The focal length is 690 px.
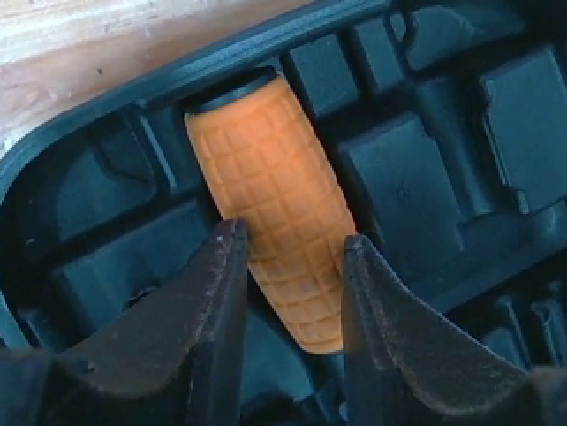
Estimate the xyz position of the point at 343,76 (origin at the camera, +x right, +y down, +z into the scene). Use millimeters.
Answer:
(14, -31, 155)

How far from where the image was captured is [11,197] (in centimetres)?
13.4

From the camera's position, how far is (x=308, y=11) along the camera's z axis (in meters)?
0.138

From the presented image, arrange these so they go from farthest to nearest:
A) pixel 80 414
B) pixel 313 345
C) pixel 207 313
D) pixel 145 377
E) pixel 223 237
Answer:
pixel 313 345, pixel 223 237, pixel 207 313, pixel 145 377, pixel 80 414

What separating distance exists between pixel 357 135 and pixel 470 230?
43 millimetres

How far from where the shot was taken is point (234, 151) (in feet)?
0.457

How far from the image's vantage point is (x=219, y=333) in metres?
0.092

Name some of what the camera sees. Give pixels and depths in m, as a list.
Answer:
- orange grid-textured handle (262, 182): 0.141 m

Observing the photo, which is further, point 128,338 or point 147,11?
point 147,11

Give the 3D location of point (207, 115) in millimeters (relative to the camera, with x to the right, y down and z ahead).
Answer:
(-15, -20, 139)

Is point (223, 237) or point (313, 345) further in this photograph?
point (313, 345)

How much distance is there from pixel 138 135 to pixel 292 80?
0.035 m

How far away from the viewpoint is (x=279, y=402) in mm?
170

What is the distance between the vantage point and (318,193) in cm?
14.5

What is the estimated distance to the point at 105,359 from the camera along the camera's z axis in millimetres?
80

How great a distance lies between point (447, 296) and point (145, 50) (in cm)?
9.8

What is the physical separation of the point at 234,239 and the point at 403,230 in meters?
0.045

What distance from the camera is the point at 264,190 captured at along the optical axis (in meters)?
0.142
